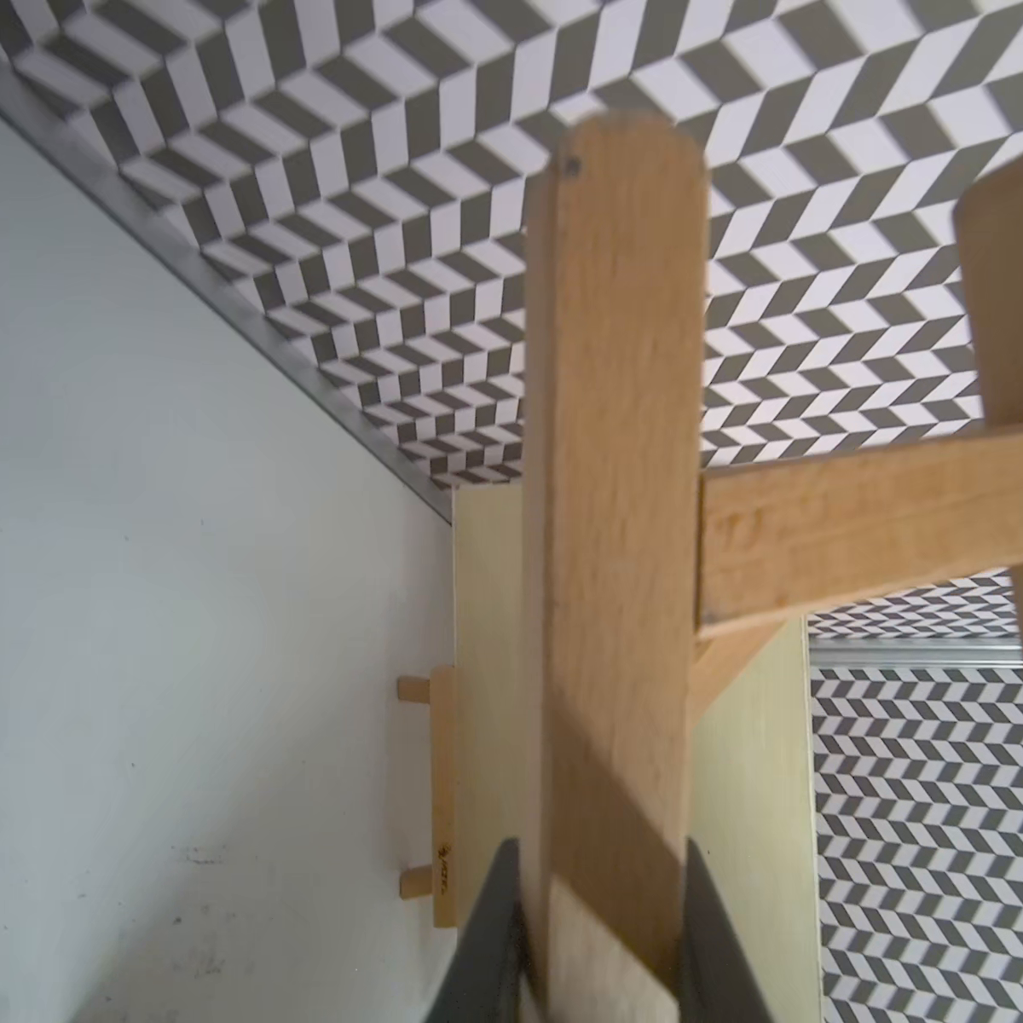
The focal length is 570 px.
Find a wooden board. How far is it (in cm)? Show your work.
Location: (827, 530)
Endpoints: (873, 448), (896, 590)
Size in the image = sqrt((896 - 873)^2 + (590 - 448)^2) = 144 px
Actual size ≈ 2.1 cm
Distance from the camera = focal length * actual size / size in the image = 570 * 2.1 / 144 = 8.3 cm
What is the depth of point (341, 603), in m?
0.50
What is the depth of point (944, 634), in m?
0.81
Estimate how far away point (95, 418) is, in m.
0.32
